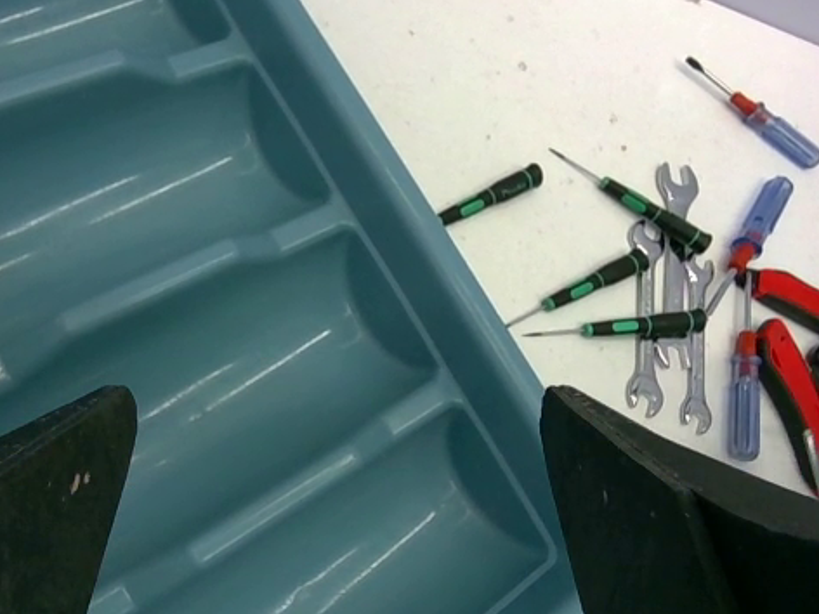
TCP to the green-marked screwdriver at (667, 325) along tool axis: 23.1 centimeters
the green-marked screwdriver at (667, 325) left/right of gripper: Right
